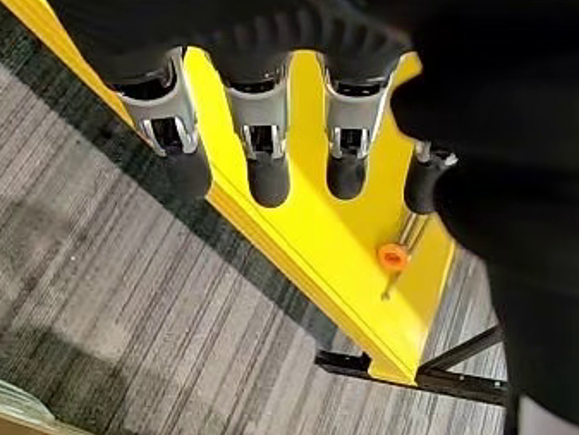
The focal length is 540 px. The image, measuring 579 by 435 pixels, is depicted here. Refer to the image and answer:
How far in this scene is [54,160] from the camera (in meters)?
0.693

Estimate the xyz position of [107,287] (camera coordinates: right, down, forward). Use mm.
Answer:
(-243, 95, 717)

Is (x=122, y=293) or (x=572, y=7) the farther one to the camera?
(x=122, y=293)

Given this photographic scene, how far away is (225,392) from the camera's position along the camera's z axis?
2.736 feet

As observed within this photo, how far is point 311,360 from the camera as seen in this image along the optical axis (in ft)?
3.247

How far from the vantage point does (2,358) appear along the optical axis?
617 mm

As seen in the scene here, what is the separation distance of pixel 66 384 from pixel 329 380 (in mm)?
521

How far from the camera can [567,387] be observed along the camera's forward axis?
6.1 centimetres

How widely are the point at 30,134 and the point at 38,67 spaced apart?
0.272ft

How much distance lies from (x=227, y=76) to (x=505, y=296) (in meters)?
0.097

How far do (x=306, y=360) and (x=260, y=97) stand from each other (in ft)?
2.880

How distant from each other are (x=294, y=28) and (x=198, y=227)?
76.6 centimetres

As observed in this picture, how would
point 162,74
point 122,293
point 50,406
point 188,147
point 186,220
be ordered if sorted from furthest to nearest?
point 186,220 → point 122,293 → point 50,406 → point 188,147 → point 162,74

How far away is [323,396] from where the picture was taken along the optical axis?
3.306ft

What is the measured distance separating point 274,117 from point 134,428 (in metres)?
0.670

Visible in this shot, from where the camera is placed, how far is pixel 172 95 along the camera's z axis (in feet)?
0.446

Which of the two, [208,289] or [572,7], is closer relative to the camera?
[572,7]

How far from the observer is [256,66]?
0.414 feet

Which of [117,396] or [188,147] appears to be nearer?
[188,147]

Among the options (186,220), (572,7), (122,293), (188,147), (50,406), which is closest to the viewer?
(572,7)

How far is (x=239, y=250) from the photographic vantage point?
888 mm

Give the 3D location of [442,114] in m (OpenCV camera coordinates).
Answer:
(0.017, -0.011, 0.061)

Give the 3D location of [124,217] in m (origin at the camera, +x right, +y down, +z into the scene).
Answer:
(-0.224, 0.002, 0.747)
